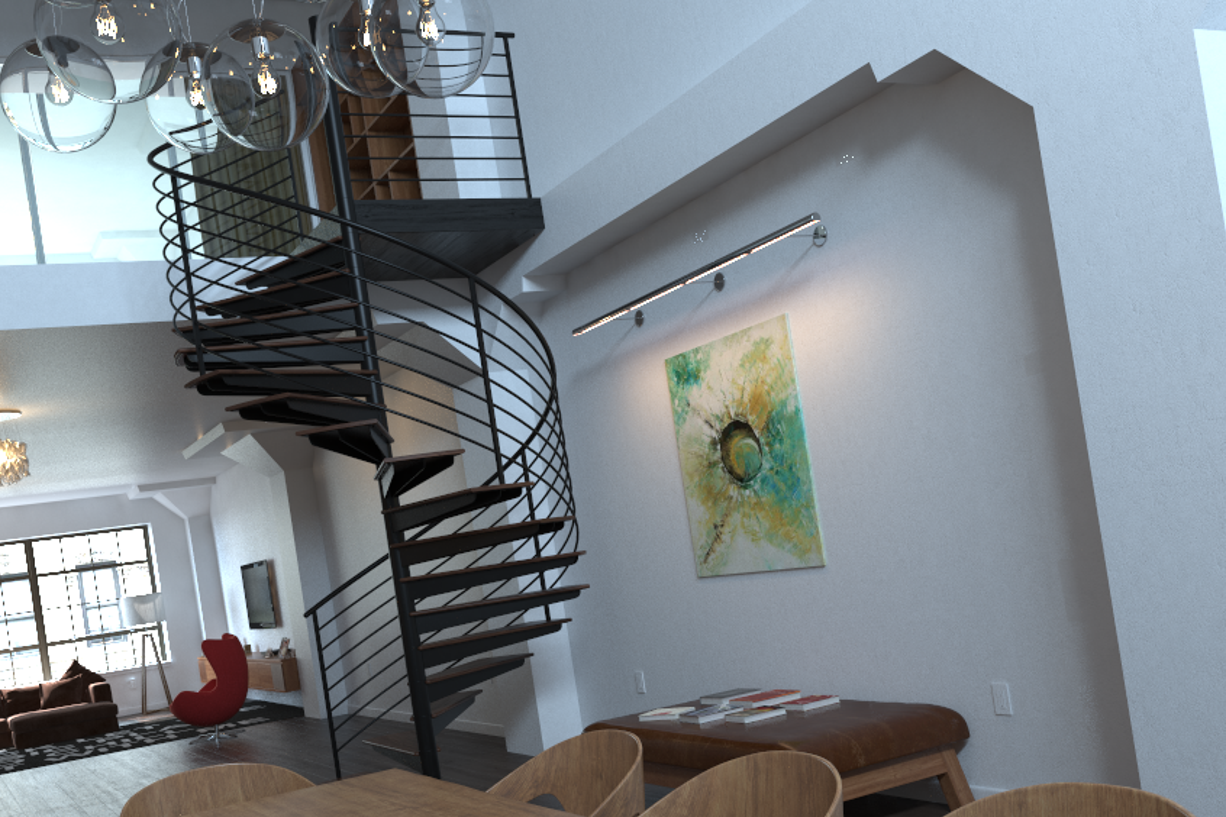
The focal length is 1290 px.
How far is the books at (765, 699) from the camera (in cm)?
611.2
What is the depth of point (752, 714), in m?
5.698
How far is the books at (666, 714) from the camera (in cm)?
618.8
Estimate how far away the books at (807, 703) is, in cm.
581.7
